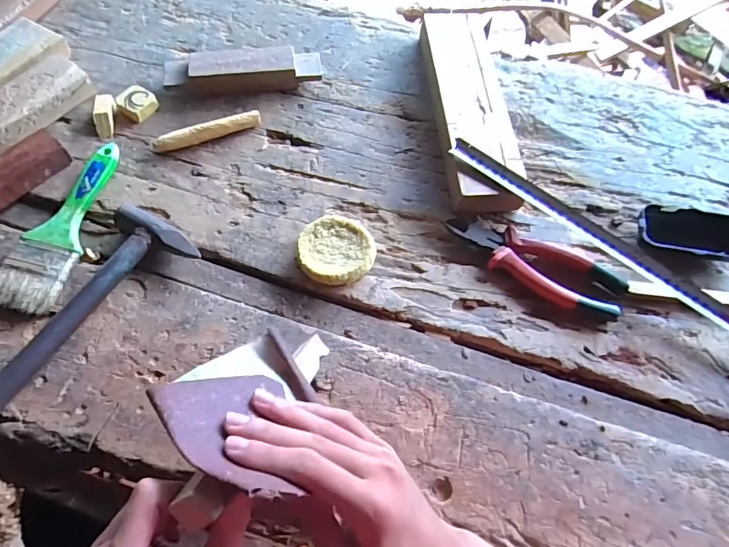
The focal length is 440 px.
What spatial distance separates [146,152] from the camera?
0.503m

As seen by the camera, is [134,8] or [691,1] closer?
[134,8]

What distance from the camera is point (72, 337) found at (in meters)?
0.400

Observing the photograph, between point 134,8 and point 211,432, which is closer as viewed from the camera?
point 211,432

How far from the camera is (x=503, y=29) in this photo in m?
1.292

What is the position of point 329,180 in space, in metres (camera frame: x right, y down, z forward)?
(-0.040, -0.105, 0.502)

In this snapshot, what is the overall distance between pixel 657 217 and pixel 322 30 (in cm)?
48.4

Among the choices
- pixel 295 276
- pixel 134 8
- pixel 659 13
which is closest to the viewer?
pixel 295 276

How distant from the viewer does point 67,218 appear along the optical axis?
44.1 cm

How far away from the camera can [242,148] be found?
0.517 meters

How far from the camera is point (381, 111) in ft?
1.825

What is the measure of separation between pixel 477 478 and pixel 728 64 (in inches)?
86.52

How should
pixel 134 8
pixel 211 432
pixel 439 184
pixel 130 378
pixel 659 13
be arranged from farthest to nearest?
pixel 659 13, pixel 134 8, pixel 439 184, pixel 130 378, pixel 211 432

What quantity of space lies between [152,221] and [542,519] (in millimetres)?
439

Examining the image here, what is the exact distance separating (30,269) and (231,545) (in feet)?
1.084

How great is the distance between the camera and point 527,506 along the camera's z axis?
0.361 metres

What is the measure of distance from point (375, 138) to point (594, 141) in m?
0.274

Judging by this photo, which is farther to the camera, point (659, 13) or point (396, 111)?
point (659, 13)

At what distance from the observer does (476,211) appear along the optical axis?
478mm

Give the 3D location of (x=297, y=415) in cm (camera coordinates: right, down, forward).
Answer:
(-4.4, 9.4, 29.4)

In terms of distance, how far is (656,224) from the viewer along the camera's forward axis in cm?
49.1

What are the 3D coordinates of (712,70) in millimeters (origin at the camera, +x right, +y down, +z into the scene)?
(1344, -783, 1711)

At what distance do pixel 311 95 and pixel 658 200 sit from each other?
435 mm
